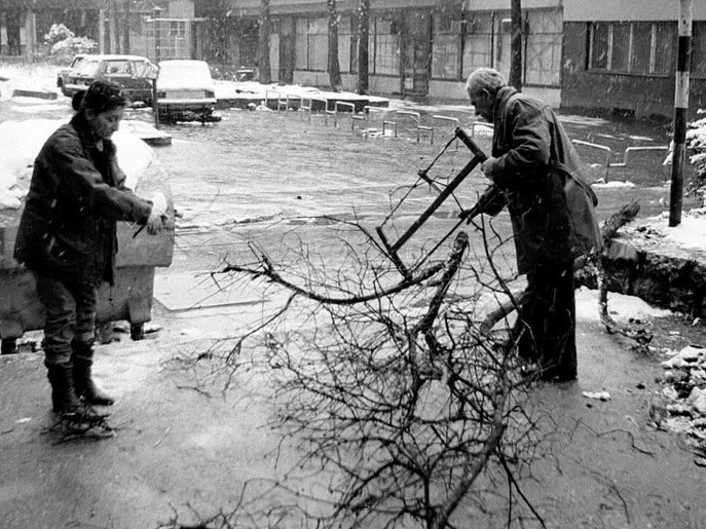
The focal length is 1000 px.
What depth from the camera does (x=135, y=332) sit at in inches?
278

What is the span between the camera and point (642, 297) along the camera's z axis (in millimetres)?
7848

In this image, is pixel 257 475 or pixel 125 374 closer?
pixel 257 475

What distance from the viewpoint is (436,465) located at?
3.93 metres

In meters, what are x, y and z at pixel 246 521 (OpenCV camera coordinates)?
(-0.44, 1.05, 4.12)

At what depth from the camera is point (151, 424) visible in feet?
17.2

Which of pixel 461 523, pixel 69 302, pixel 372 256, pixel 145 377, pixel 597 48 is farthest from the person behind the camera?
pixel 597 48

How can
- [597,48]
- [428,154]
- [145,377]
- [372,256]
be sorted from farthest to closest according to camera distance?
[597,48] → [428,154] → [372,256] → [145,377]

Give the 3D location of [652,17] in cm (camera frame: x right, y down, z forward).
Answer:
(921, -760, 3092)

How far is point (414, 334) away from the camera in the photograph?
4.66 meters

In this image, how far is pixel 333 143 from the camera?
22.4m

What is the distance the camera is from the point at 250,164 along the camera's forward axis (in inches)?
709

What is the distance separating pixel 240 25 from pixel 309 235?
158ft

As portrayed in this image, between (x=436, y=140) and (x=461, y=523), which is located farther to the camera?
(x=436, y=140)

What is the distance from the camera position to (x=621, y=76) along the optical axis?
32.1m

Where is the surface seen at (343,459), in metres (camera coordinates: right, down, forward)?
(-0.04, 0.92, 4.77)

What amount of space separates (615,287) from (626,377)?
2116 millimetres

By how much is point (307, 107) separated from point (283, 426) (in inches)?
1100

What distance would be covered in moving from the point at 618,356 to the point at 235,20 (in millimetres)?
53838

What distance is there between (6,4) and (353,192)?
166 ft

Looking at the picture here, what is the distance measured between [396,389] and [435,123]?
2397cm

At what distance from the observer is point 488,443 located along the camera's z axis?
3752 millimetres

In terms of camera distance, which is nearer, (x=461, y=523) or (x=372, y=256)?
(x=461, y=523)
